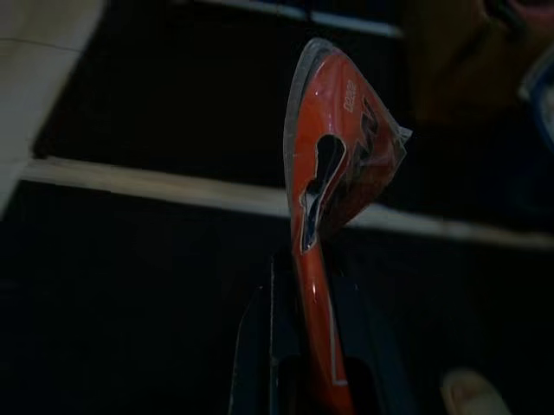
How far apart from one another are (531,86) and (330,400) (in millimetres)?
754

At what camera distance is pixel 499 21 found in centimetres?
61.2

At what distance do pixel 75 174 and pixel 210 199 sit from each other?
0.33 m

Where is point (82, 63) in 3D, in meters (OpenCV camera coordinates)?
(-0.521, -0.374, 0.937)

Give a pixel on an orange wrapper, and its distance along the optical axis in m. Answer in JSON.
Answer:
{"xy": [338, 160], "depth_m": 0.106}

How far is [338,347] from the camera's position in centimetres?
6.7

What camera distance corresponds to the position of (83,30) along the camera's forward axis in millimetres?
990

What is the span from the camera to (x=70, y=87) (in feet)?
2.98

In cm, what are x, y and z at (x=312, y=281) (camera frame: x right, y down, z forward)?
(0.7, 1.7, 7.4)

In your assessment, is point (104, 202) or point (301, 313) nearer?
point (301, 313)

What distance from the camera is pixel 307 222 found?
0.08 m

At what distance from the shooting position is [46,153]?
2.731 feet

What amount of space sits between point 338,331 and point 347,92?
0.08 m

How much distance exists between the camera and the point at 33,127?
872mm

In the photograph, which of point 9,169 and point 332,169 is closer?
point 332,169

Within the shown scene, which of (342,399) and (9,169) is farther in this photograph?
(9,169)

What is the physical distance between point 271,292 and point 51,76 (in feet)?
3.65

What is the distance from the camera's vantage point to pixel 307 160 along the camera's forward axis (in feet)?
0.30
